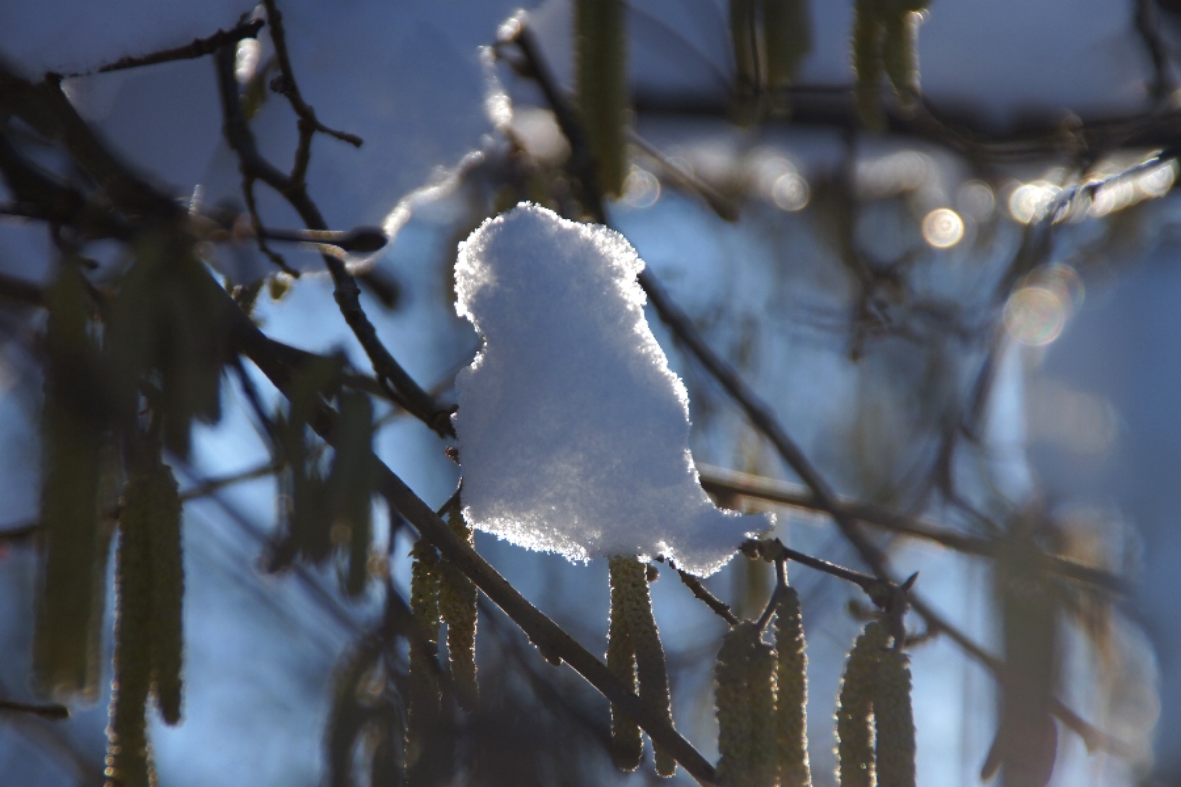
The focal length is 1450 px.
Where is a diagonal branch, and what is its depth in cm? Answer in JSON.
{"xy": [765, 411], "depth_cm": 38.2}
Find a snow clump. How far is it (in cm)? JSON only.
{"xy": [578, 403], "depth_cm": 25.4}
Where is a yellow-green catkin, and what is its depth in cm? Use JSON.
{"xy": [68, 504], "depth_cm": 21.1}
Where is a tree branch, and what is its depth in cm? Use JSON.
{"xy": [898, 524], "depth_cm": 35.2}
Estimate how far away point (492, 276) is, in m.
0.26
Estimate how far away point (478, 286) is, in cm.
26.4
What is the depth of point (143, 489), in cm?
23.3
